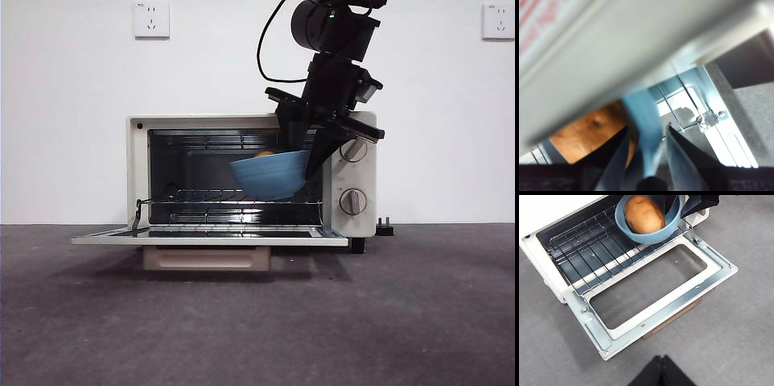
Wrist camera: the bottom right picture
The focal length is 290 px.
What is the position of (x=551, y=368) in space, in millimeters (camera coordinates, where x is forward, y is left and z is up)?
(526, 168, -139)

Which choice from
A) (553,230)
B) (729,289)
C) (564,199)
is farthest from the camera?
(553,230)

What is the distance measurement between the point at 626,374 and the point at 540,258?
233mm

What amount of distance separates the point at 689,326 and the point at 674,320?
30mm

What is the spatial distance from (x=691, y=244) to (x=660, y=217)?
0.095m

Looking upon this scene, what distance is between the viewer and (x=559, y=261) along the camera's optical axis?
60.2 centimetres

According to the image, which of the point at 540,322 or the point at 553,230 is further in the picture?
the point at 553,230

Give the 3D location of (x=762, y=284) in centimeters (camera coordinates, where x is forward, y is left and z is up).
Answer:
(56.2, -22.4, 1.1)

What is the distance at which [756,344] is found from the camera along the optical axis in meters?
0.495

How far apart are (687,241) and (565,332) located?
11.82 inches

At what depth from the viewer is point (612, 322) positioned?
0.564 metres

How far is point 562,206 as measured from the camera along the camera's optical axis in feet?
1.480

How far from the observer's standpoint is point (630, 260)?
59.2 cm

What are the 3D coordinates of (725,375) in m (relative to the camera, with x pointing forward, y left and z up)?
(0.473, -0.129, -0.140)

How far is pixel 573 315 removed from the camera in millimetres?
586

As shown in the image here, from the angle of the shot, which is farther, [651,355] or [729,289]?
[729,289]

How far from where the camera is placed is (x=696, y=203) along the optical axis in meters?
0.529

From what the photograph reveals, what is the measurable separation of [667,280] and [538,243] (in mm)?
256

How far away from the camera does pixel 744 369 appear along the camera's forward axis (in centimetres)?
47.4

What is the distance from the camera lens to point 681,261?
0.623 metres

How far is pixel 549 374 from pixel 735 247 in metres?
0.442

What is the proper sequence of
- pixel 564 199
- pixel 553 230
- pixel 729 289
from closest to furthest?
pixel 564 199 < pixel 729 289 < pixel 553 230

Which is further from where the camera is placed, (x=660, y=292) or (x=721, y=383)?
(x=660, y=292)
